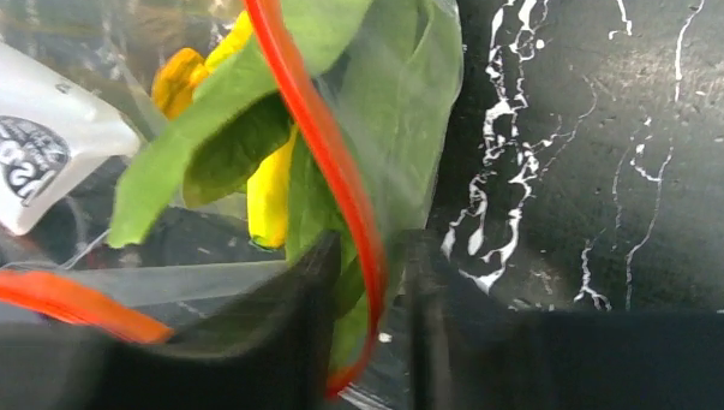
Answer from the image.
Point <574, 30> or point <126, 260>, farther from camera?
point <126, 260>
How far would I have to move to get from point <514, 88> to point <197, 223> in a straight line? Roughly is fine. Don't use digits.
two hundred thirty-seven millimetres
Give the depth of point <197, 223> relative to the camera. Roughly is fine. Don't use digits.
three hundred seventy-nine millimetres
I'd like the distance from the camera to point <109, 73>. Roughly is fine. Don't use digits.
four hundred twenty-two millimetres
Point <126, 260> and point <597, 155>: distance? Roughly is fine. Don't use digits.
three hundred forty-six millimetres
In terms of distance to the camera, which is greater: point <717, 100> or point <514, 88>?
point <514, 88>
